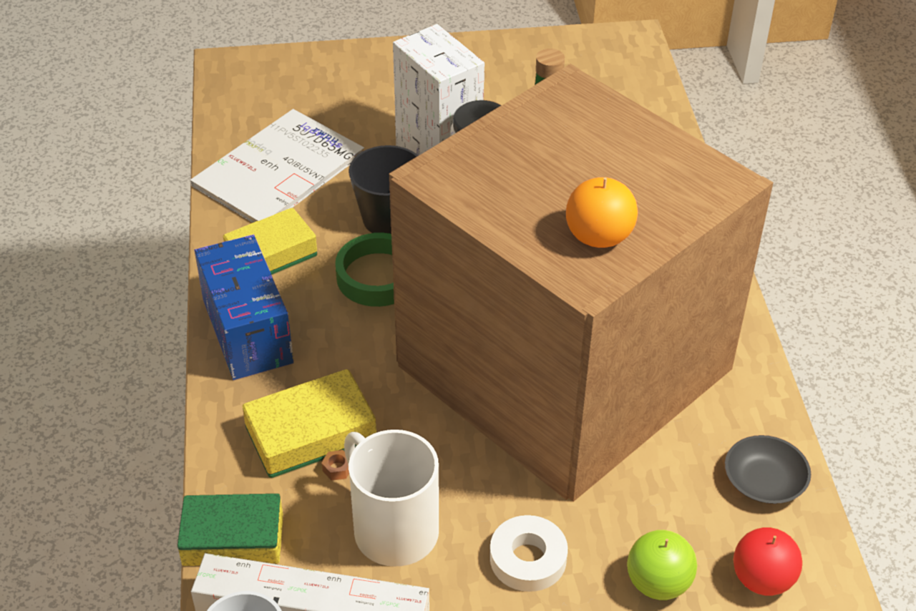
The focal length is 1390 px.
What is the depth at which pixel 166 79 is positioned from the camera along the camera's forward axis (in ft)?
9.749

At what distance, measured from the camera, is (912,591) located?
209.5cm

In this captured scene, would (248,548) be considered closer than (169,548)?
Yes

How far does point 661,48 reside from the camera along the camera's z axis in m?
1.865

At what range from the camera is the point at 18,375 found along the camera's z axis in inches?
93.90

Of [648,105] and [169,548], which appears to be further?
[169,548]

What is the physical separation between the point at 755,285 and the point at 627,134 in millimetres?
315

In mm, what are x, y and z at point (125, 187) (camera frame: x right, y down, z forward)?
(-652, -231, 2727)

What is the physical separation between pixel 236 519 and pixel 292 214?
42.2cm

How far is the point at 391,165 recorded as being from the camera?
1614mm

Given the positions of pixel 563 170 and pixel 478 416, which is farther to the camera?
pixel 478 416

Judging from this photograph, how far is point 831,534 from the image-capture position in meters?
1.320

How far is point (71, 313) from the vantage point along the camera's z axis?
2489mm

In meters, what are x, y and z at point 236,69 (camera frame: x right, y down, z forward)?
(-0.291, -0.310, 1.827)

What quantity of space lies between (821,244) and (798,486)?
4.460 feet

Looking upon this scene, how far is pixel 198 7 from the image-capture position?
3161 mm

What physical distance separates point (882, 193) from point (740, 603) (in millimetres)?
1644
